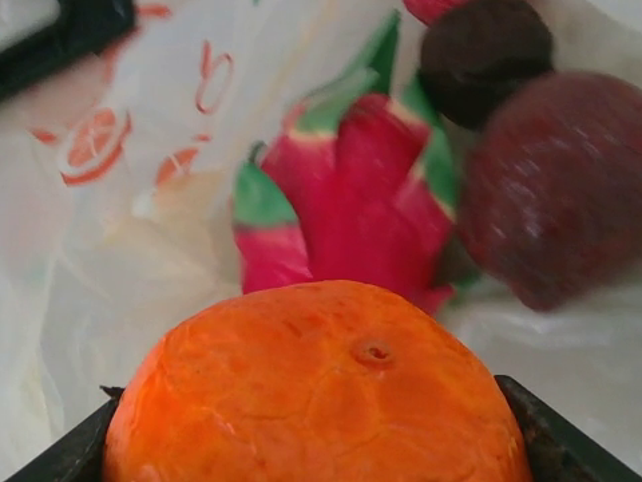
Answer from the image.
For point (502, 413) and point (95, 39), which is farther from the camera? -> point (95, 39)
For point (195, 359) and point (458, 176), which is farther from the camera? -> point (458, 176)
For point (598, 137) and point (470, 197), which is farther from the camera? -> point (470, 197)
